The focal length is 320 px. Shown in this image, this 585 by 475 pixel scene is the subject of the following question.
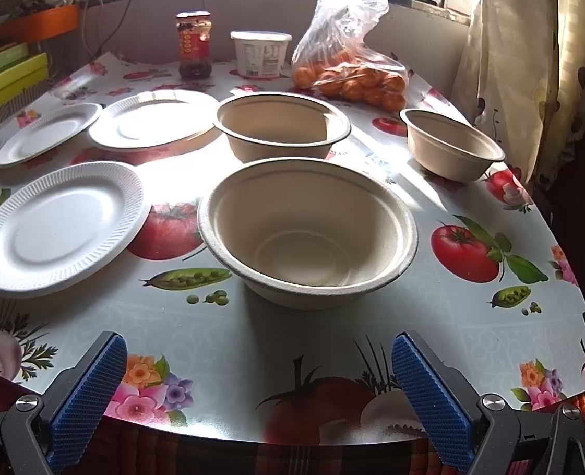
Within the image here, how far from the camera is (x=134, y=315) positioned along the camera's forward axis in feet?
0.571

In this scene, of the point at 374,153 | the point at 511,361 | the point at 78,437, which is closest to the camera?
the point at 78,437

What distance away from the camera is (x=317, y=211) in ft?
0.786

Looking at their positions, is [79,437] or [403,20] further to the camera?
[403,20]

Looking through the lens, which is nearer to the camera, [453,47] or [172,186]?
[172,186]

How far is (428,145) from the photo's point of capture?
30.1 cm

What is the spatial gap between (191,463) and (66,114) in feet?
1.670

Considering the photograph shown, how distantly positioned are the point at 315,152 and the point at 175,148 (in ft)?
0.543

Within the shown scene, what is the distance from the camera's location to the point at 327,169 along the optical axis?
0.238 metres

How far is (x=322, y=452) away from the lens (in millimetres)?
127

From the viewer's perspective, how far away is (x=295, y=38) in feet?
2.287

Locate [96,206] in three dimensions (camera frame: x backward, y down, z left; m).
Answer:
(-0.244, -0.028, 0.171)

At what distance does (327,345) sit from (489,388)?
11.1cm

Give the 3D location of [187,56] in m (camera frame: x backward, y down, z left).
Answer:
(-0.521, -0.349, 0.192)

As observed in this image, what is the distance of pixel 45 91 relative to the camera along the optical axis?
558 millimetres

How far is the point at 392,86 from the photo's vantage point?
47.4 centimetres

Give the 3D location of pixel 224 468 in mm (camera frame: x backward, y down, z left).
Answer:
(-119, 108, 29)

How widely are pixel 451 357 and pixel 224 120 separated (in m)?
0.278

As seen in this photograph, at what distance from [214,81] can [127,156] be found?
307 millimetres

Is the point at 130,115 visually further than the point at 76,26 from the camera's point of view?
No

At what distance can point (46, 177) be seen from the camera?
26.0 centimetres

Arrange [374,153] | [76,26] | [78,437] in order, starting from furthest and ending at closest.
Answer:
[76,26]
[374,153]
[78,437]

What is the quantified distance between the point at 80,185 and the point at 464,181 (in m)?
0.402
